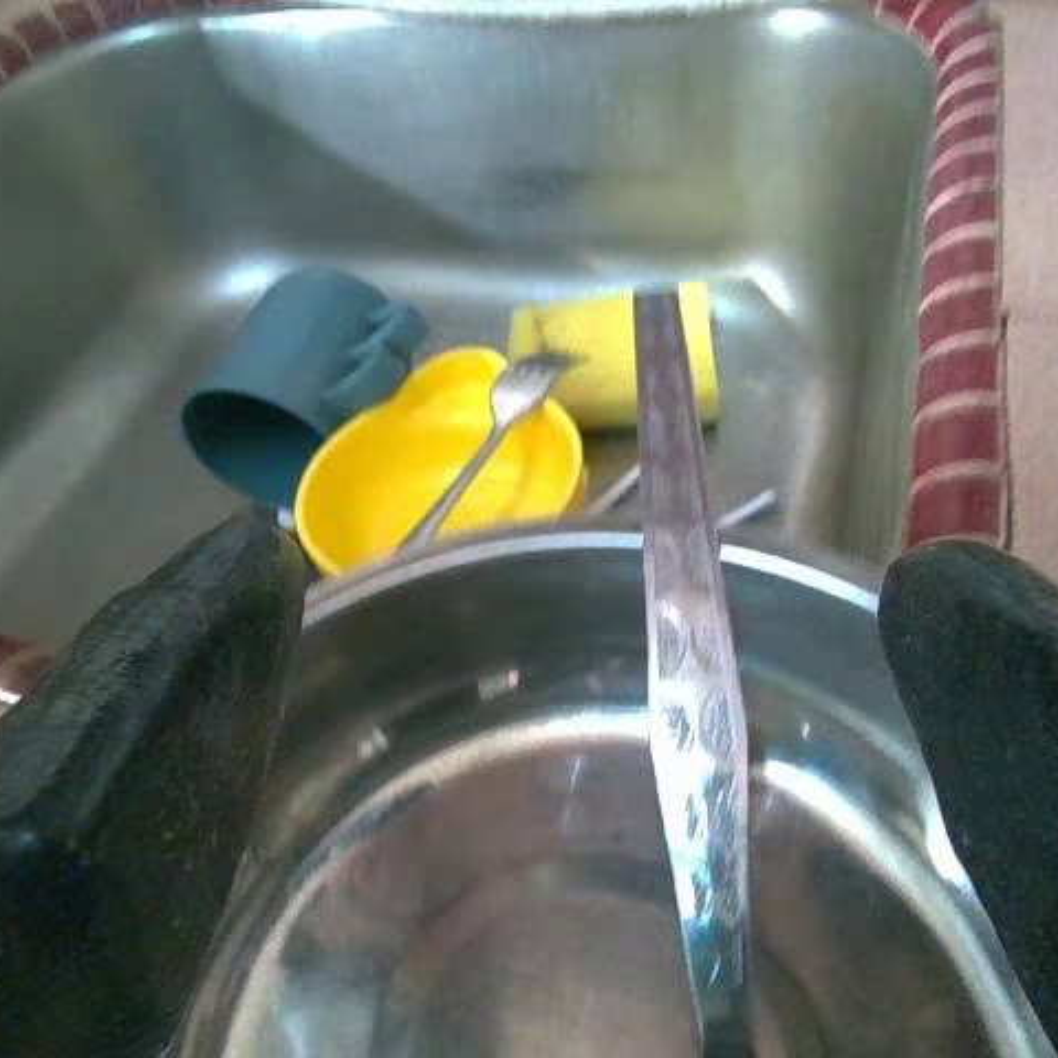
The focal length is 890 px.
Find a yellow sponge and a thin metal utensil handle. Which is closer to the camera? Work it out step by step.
Yellow sponge: pixel (589, 329), depth ≈ 40.3 cm
Thin metal utensil handle: pixel (679, 662), depth ≈ 12.3 cm
Comparison: 12.3 < 40.3
Closer to the camera: thin metal utensil handle
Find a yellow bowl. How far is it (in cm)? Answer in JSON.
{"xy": [437, 455], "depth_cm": 34.8}
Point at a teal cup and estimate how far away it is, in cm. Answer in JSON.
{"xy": [285, 397], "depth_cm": 35.0}
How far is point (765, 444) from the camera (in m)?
0.370
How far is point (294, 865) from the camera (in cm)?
14.2
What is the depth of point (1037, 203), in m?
0.218
